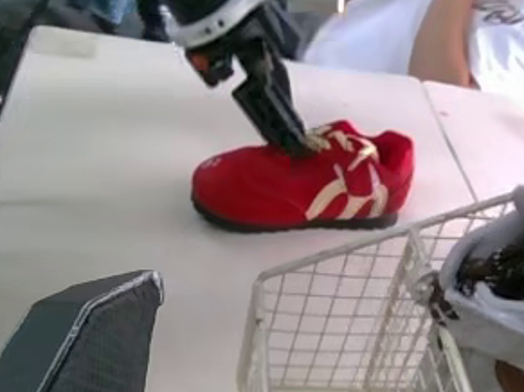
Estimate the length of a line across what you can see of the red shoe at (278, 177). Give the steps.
Actual size ≈ 15.7 cm
Opposite edges: (193, 179), (410, 174)
Apparent size = √((410 − 193)² + (179 − 174)²) = 217 px
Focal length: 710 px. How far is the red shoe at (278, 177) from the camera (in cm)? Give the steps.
Depth = focal length × actual size / apparent size = 710 × 15.7 / 217 = 51.4 cm
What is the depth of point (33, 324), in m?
0.074
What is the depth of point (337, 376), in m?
0.427
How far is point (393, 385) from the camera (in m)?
0.372
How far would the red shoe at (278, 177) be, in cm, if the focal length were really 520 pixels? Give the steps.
Depth = focal length × actual size / apparent size = 520 × 15.7 / 217 = 37.6 cm
